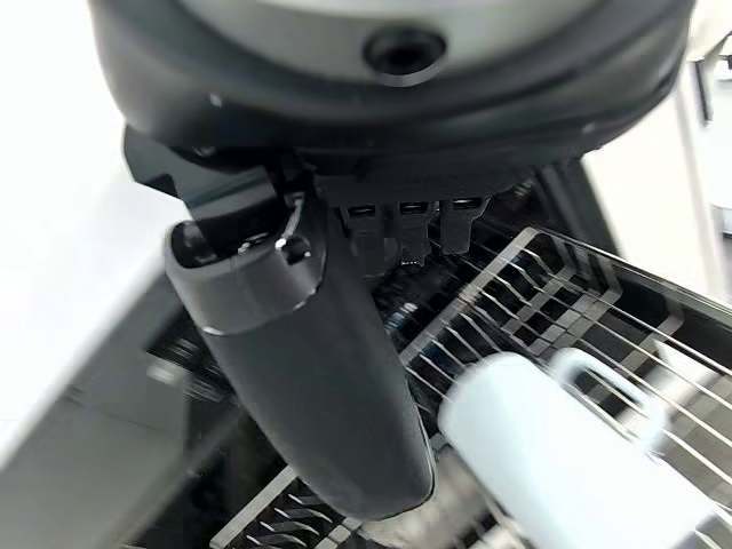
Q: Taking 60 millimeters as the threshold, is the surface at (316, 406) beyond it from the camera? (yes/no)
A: yes
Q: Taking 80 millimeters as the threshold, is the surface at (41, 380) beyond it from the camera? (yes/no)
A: yes
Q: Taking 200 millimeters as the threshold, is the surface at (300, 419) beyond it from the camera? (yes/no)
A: no
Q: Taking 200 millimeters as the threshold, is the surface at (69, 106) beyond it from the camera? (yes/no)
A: no
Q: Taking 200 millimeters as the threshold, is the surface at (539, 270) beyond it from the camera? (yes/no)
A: yes
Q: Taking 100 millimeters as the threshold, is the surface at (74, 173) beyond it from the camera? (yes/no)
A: yes
